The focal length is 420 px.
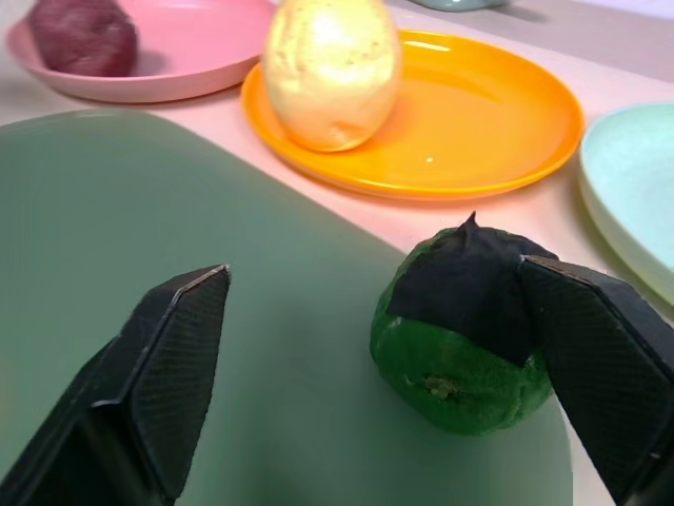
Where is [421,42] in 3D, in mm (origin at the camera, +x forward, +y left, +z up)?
(307, -67, 156)

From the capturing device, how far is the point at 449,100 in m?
0.274

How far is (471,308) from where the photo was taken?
0.329ft

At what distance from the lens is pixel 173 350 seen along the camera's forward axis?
0.222 ft

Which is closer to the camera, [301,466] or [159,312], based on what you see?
[159,312]

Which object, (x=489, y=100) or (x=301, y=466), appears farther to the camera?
(x=489, y=100)

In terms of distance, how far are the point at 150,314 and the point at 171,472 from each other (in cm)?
2.6

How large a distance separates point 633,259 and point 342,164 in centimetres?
13.5

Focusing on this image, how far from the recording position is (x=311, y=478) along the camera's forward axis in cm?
10.3

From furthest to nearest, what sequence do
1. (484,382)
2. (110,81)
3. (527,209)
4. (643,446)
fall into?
(110,81) > (527,209) > (484,382) > (643,446)

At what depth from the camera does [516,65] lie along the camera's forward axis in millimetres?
276

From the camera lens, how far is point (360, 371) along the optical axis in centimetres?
12.8

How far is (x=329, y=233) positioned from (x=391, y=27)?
0.348ft

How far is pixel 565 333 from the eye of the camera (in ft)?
0.261

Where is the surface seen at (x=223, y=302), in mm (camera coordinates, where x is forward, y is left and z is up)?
(96, 25, -11)

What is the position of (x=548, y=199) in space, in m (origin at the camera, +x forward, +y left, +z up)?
(0.206, -0.108, 0.026)

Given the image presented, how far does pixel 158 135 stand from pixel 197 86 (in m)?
0.045

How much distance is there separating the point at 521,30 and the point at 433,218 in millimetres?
312

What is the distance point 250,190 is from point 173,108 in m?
0.104

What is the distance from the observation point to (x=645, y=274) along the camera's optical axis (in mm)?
160

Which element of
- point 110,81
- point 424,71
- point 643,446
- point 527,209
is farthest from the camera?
point 424,71

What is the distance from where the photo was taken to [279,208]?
0.196 meters

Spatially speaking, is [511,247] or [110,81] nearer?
[511,247]
